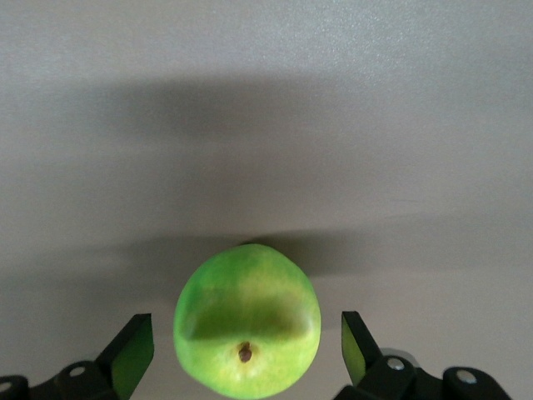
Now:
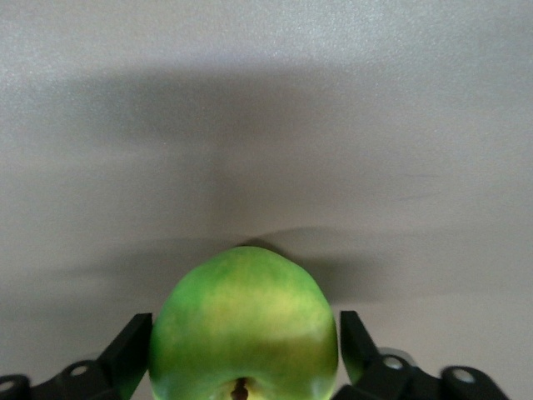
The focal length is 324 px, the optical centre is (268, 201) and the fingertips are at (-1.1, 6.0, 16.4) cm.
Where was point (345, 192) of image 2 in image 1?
[338, 186]
